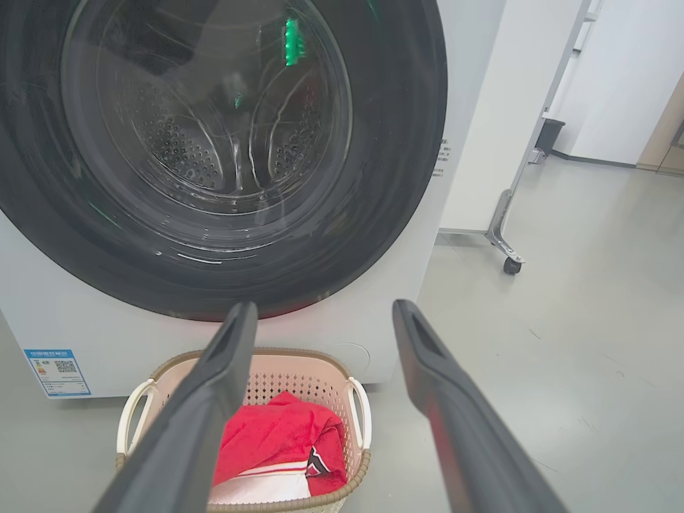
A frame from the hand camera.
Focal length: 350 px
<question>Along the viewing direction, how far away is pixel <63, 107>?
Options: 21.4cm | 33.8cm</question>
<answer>33.8cm</answer>
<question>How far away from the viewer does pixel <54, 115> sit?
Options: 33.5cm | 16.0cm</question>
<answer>33.5cm</answer>
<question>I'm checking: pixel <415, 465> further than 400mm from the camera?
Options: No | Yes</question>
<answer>Yes</answer>
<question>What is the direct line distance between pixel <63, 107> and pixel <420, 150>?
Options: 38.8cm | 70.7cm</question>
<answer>38.8cm</answer>
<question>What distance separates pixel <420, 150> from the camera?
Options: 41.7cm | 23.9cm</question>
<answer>41.7cm</answer>
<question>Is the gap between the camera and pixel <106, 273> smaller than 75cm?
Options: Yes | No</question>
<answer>Yes</answer>
